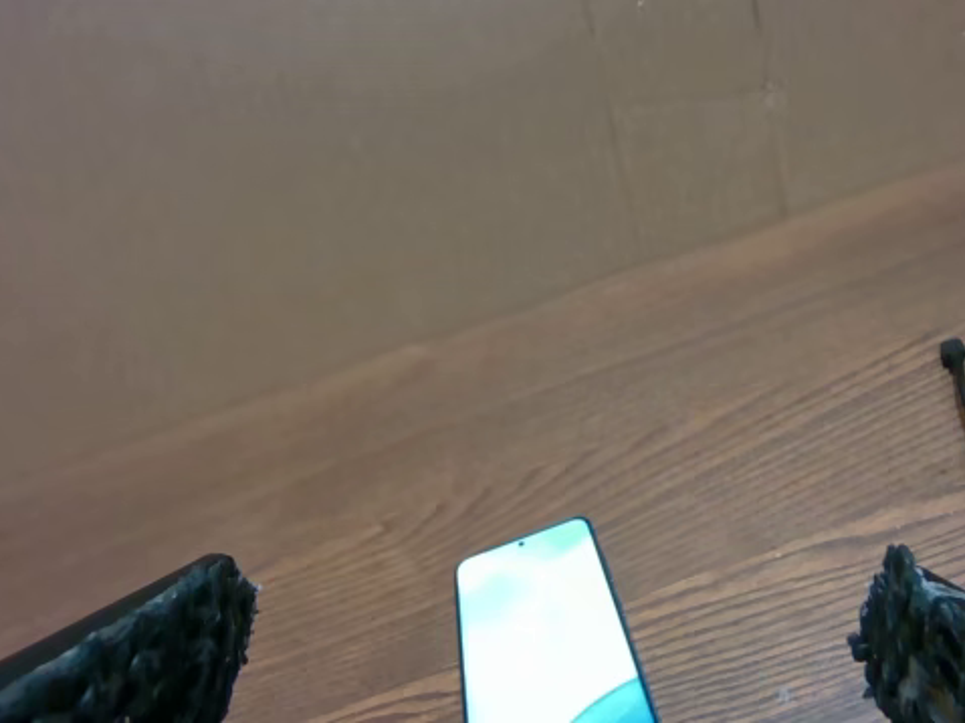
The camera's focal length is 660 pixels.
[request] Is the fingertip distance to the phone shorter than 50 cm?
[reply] yes
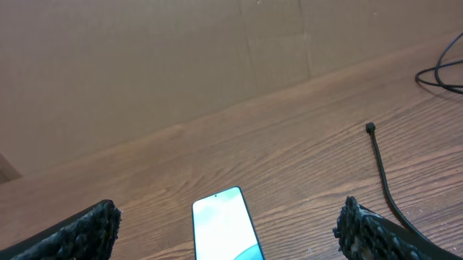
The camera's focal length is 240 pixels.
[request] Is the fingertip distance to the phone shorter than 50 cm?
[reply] yes
